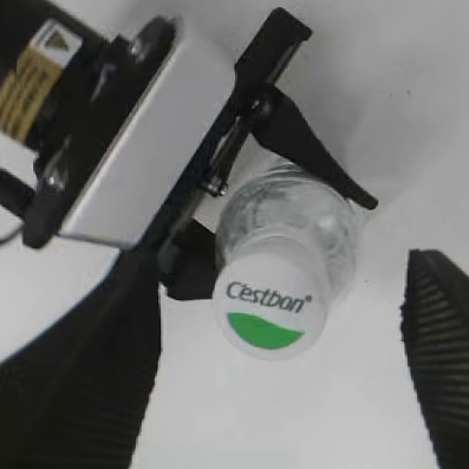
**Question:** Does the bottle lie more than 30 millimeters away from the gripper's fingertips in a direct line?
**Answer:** yes

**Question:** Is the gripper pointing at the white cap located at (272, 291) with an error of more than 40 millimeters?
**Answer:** no

